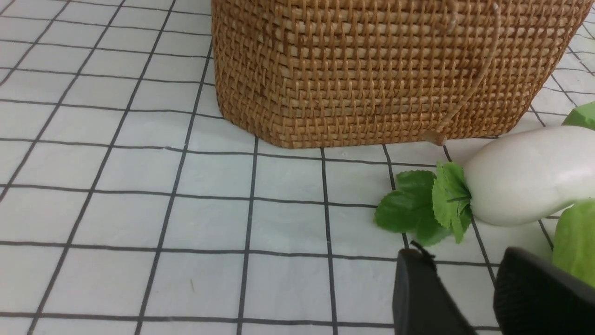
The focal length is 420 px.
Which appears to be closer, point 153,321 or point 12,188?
point 153,321

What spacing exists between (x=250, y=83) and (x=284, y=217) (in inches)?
3.68

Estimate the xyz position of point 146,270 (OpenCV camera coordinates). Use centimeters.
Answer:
(-8.2, 5.2, 22.6)

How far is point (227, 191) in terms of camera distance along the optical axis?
27.0cm

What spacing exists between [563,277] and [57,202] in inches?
10.03

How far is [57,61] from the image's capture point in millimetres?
345

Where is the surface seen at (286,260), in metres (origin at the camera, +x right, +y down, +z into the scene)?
(-0.008, 0.050, 0.239)

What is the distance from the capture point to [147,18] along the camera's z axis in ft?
1.345

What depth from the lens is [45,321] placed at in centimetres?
20.1

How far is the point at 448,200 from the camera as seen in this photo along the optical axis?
0.821 ft

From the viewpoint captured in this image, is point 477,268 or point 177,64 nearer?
point 477,268

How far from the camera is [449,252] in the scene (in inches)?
10.16

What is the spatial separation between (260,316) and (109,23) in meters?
0.321

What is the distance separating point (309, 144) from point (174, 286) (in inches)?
5.37

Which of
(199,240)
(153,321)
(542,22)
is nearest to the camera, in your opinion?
(153,321)

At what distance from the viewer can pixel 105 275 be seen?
8.68 inches

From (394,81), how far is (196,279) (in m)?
0.176

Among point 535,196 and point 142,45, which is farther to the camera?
point 142,45

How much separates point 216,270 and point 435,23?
19.5 centimetres

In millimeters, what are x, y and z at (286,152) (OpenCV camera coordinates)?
(-9, -15, 302)

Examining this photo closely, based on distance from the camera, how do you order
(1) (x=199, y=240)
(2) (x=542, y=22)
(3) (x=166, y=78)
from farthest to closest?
(3) (x=166, y=78) > (2) (x=542, y=22) > (1) (x=199, y=240)

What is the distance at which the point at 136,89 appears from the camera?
1.090 ft

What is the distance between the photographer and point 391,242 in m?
0.257
